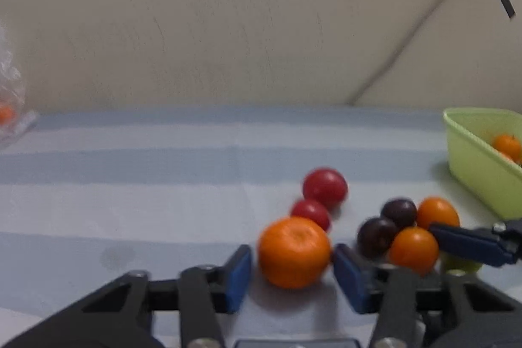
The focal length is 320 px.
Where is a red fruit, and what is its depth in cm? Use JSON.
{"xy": [311, 209], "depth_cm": 19.0}
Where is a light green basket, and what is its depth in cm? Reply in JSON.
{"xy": [495, 179], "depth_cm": 22.1}
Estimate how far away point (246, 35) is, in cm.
34.9
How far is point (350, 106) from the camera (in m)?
0.42
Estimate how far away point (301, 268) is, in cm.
14.8
